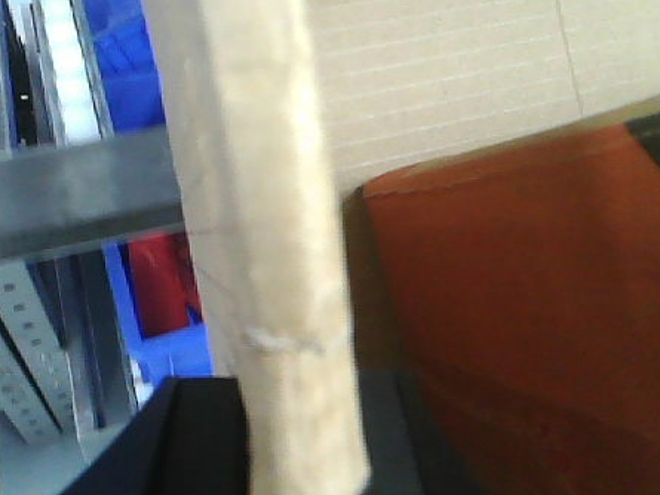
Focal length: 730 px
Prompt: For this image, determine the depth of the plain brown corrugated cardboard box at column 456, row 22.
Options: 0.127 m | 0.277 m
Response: 0.277 m

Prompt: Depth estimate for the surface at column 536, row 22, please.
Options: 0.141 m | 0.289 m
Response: 0.289 m

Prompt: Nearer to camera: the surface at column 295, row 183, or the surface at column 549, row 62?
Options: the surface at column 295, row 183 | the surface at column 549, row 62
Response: the surface at column 295, row 183

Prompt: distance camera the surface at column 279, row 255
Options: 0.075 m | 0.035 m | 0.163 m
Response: 0.075 m

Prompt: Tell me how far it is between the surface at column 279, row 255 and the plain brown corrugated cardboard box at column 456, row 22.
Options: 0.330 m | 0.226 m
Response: 0.226 m

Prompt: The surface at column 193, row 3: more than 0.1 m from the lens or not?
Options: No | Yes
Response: No

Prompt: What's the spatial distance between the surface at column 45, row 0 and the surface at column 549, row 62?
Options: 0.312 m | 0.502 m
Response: 0.502 m

